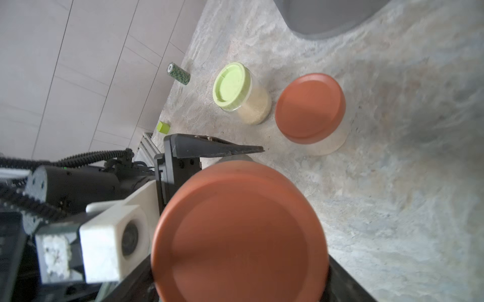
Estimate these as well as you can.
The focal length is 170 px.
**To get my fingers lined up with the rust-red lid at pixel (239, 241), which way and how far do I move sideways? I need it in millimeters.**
2 to the right

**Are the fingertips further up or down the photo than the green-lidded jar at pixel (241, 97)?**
down

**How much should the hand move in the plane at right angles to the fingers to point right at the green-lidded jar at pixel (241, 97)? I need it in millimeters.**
9 to the right, 47 up

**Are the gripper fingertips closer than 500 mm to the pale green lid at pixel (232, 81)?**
yes

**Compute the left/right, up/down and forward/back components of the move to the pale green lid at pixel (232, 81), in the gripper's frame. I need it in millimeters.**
6 to the left, 70 up, 288 forward

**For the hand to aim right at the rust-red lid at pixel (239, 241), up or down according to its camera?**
up

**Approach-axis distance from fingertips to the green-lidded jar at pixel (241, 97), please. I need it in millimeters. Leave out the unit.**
254

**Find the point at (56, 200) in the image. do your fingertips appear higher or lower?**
lower

